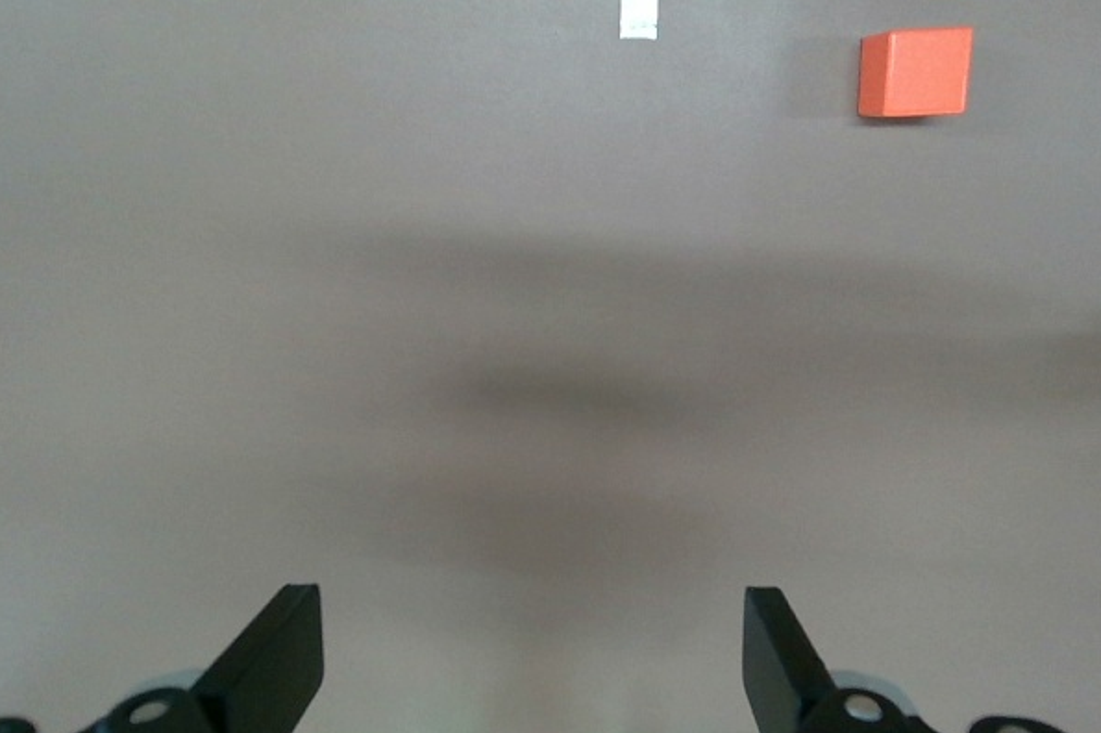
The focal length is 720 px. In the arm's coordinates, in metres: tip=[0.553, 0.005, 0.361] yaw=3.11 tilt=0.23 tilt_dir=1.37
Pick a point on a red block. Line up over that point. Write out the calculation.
Red block: pixel (913, 65)
Spot straight below the gripper: (583, 258)
Error right in the picture ~ 0.203 m
Error up in the picture ~ 0.124 m
Picture right, in the arm's axes = (cos(yaw), sin(yaw)) = (cos(3.11), sin(3.11)) = (-1.000, 0.032)
Picture up, in the arm's axes = (-sin(yaw), cos(yaw)) = (-0.032, -1.000)
Move = error right * picture right + error up * picture up = 0.203 * (-1.000, 0.032) + 0.124 * (-0.032, -1.000) = (-0.207, -0.118) m
Target = tip + move = (0.553, 0.005) + (-0.207, -0.118) = (0.346, -0.113) m
Distance to move = sqrt((-0.207)**2 + (-0.118)**2) = 0.238 m
Lined up before moving (within 0.02 m)? 0.238 >= 0.02, so no
